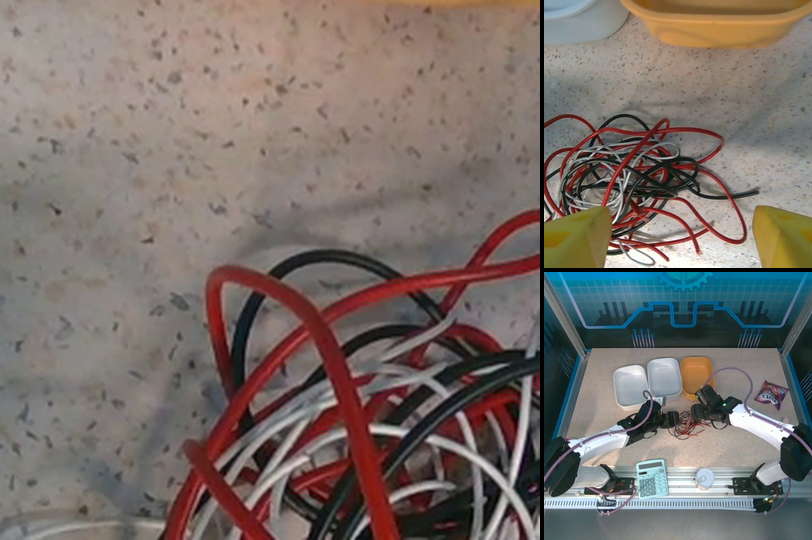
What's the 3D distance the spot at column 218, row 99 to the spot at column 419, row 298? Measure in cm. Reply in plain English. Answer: Going straight from the spot at column 218, row 99 to the spot at column 419, row 298 covers 7.2 centimeters.
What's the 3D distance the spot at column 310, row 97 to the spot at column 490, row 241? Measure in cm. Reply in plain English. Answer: Going straight from the spot at column 310, row 97 to the spot at column 490, row 241 covers 6.4 centimeters.
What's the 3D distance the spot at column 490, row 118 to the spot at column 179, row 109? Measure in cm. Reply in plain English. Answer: Going straight from the spot at column 490, row 118 to the spot at column 179, row 109 covers 9.8 centimeters.
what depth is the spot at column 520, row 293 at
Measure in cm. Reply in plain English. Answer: The camera is separated from the spot at column 520, row 293 by 25.0 centimeters.
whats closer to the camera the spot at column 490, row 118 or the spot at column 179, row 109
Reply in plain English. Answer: Of the spot at column 490, row 118 and the spot at column 179, row 109, nearest the camera position is the spot at column 179, row 109.
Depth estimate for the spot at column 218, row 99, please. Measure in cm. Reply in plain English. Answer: The spot at column 218, row 99 lies at roughly 23.0 centimeters from the camera.
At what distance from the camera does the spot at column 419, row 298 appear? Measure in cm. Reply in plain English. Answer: The z-distance from the camera to the spot at column 419, row 298 is 22.9 centimeters.
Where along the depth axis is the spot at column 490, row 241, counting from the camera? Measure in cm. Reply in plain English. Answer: Along the camera's viewing axis, the spot at column 490, row 241 is 24.7 centimeters out.
